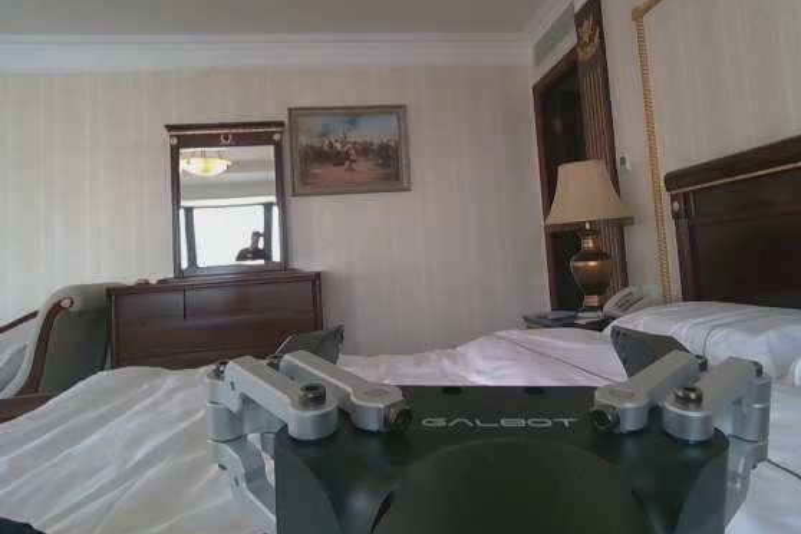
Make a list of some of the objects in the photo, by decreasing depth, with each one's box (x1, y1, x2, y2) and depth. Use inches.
- framed painting: [289, 105, 411, 197]; 150.3 in
- wood framed mirror: [165, 121, 287, 277]; 142.8 in
- brown wooden dresser: [108, 270, 323, 369]; 121.7 in
- gold table lamp: [545, 159, 632, 312]; 103.2 in
- white telephone: [603, 286, 652, 319]; 93.4 in
- wooden nightstand: [524, 312, 613, 332]; 90.8 in

